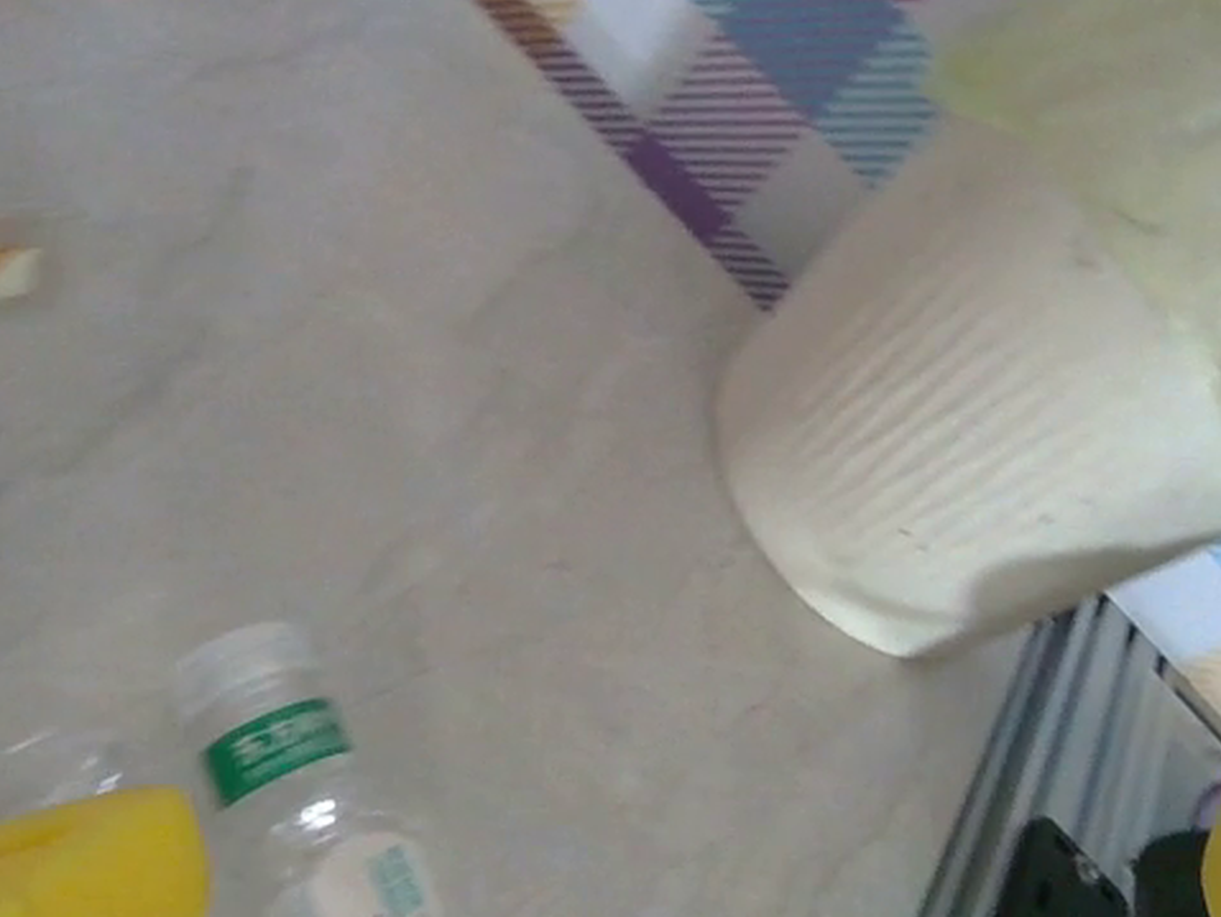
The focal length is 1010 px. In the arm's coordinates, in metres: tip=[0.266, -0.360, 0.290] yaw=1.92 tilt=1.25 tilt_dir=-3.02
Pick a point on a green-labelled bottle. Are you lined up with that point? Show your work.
Green-labelled bottle: at (328, 867)
Spot straight below the gripper: below the image
Gap right in the image ~ 0.016 m
Gap up in the image ~ 0.062 m
Image right, in the arm's axes = (cos(yaw), sin(yaw)) = (cos(1.92), sin(1.92)) = (-0.342, 0.940)
Image up, in the arm's axes = (-sin(yaw), cos(yaw)) = (-0.940, -0.342)
Move = gap right * image right + gap up * image up = 0.016 * (-0.342, 0.940) + 0.062 * (-0.940, -0.342) = (-0.064, -0.006) m
New position = tip + move = (0.266, -0.360) + (-0.064, -0.006) = (0.202, -0.366) m
Distance to move = sqrt((-0.064)**2 + (-0.006)**2) = 0.064 m
Lined up (within 0.02 m)? 0.064 >= 0.02, so no
